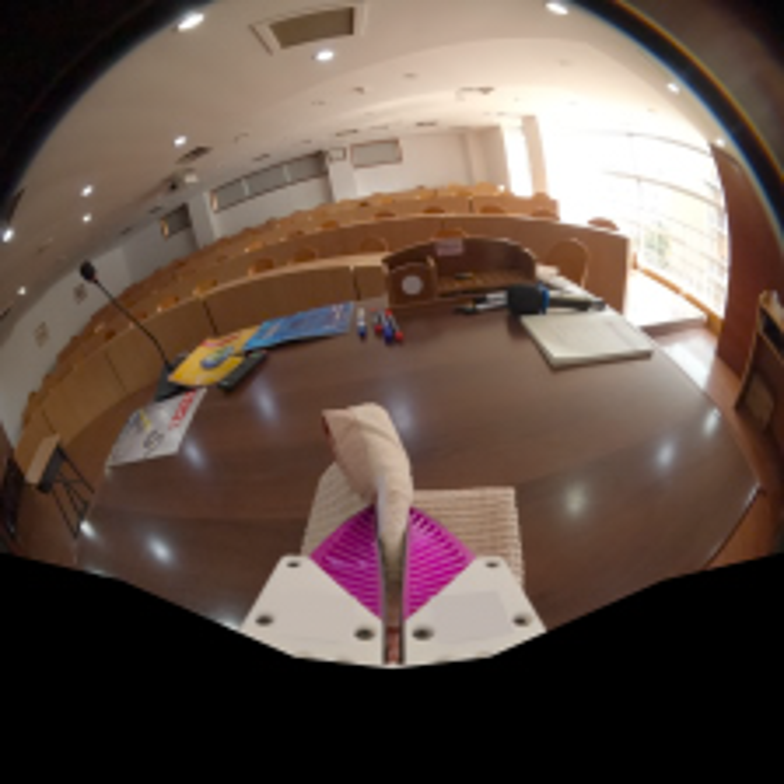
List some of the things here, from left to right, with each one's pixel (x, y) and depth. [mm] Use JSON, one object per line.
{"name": "black microphone", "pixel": [166, 386], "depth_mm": 622}
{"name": "wooden chair", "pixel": [166, 302], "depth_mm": 3269}
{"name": "yellow book", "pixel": [215, 358], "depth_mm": 721}
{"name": "wooden chair", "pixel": [257, 267], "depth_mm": 3193}
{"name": "wooden chair", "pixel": [306, 253], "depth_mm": 3040}
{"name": "blue book", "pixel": [334, 320], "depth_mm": 755}
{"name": "wooden chair", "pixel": [372, 243], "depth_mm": 2696}
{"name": "wooden desk organizer", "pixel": [442, 267], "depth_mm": 787}
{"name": "beige woven placemat", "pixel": [484, 519], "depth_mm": 279}
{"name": "black microphone", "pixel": [530, 299], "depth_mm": 604}
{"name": "wooden chair", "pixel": [572, 257], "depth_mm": 1777}
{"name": "white notebook", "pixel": [579, 337], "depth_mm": 504}

